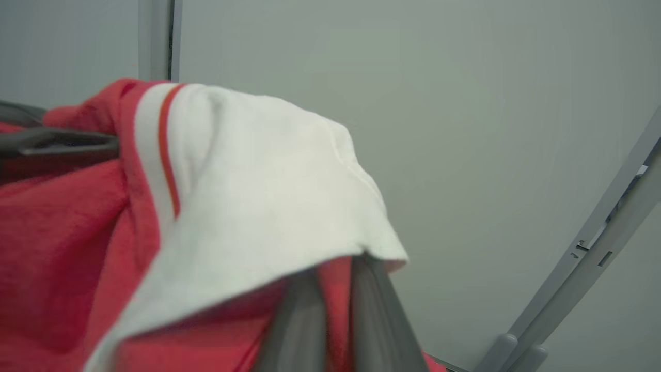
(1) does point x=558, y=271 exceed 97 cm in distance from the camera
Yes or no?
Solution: no
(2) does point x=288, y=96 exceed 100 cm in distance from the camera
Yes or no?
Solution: no
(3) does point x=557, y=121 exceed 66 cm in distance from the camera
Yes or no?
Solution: no
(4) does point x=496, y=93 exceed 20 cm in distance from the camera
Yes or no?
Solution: yes
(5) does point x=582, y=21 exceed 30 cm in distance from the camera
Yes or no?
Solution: yes
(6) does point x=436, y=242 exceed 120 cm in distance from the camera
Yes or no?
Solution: no
